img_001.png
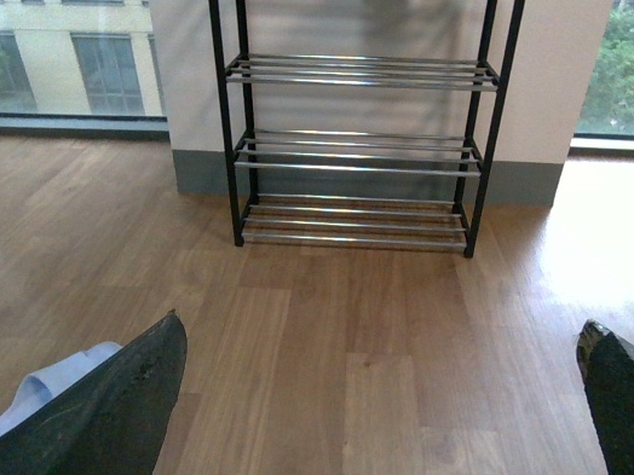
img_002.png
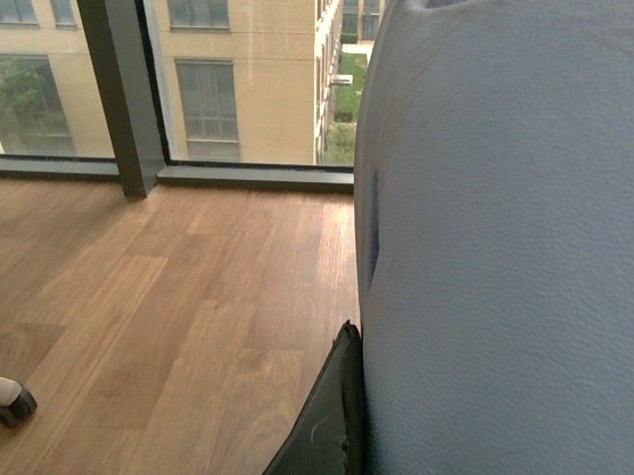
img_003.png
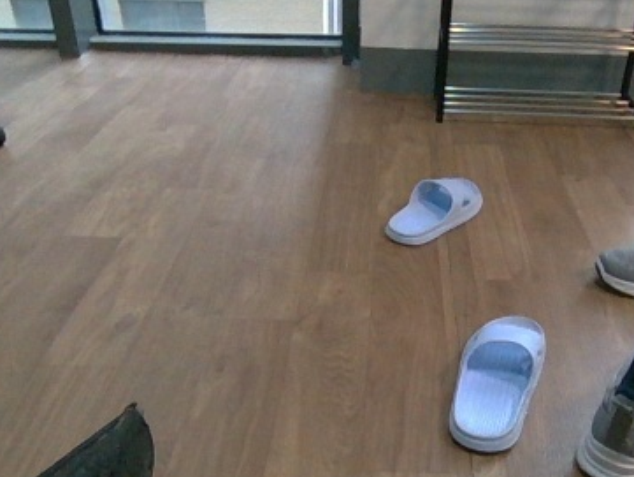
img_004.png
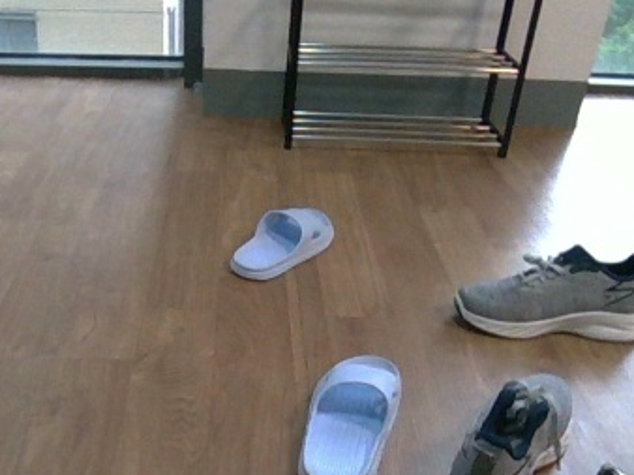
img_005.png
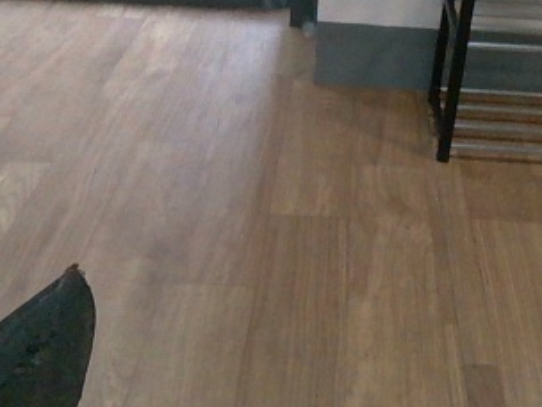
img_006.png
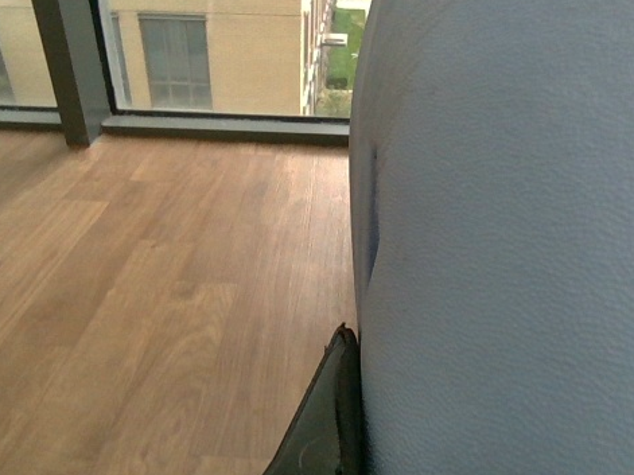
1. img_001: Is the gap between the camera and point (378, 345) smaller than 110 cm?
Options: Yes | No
Yes
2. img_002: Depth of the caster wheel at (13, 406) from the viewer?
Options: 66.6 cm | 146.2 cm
66.6 cm
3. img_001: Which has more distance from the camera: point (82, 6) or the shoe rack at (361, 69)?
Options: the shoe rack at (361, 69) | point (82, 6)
point (82, 6)
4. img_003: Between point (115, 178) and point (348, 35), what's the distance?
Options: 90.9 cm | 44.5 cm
90.9 cm
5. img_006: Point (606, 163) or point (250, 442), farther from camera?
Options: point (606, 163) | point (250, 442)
point (250, 442)
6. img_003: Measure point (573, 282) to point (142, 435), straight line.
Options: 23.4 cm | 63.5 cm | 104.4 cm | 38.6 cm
104.4 cm
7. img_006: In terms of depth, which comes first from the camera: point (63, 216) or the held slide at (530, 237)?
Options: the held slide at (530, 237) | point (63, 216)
the held slide at (530, 237)
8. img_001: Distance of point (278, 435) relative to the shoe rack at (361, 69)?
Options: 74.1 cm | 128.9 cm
74.1 cm
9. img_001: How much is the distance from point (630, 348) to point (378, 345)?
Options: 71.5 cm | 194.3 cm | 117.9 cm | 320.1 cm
71.5 cm
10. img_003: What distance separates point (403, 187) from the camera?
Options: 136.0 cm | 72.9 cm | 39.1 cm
136.0 cm
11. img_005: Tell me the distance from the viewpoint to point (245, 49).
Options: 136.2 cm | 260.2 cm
136.2 cm
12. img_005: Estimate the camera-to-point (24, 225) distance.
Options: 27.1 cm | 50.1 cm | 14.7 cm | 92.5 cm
92.5 cm
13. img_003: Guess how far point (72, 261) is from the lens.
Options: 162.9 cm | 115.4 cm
115.4 cm
